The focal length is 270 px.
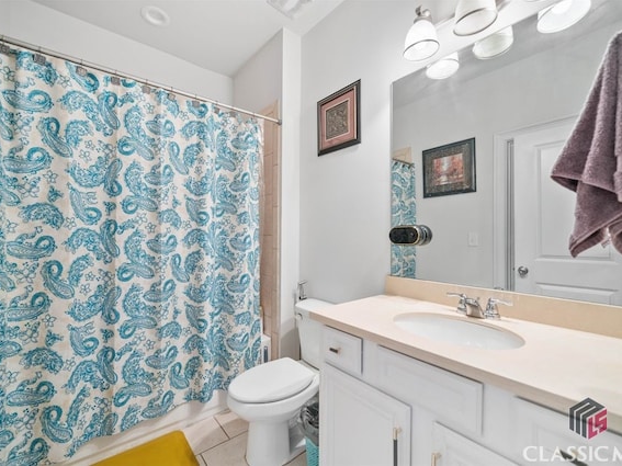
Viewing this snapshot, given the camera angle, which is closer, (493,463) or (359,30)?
(493,463)

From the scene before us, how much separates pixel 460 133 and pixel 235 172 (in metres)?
1.27

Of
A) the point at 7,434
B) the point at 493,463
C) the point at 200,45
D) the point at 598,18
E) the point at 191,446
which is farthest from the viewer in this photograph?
the point at 200,45

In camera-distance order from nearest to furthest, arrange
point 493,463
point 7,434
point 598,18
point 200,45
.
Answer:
point 493,463, point 598,18, point 7,434, point 200,45

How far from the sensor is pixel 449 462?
695 millimetres

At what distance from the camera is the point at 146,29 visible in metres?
1.85

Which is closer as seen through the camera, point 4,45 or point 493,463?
point 493,463

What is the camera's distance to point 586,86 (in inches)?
34.0

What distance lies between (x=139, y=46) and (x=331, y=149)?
168 cm

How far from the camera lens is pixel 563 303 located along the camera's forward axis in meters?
0.89

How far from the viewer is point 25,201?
3.88 feet

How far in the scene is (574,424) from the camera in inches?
20.1

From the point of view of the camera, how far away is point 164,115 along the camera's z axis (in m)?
1.49

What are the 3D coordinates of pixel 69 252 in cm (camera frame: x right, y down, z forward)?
(-113, 9, 126)

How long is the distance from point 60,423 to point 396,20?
249cm

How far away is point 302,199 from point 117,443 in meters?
1.73

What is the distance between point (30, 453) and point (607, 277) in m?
2.31

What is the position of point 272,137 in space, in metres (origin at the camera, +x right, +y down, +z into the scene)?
(-0.27, -0.68, 1.93)

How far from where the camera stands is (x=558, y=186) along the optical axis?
922 millimetres

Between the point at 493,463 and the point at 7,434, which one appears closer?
the point at 493,463

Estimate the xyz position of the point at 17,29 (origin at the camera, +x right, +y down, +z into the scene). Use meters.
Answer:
(-1.73, -1.20, 1.58)

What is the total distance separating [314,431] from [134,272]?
3.87 feet

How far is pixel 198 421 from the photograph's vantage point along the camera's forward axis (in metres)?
1.64
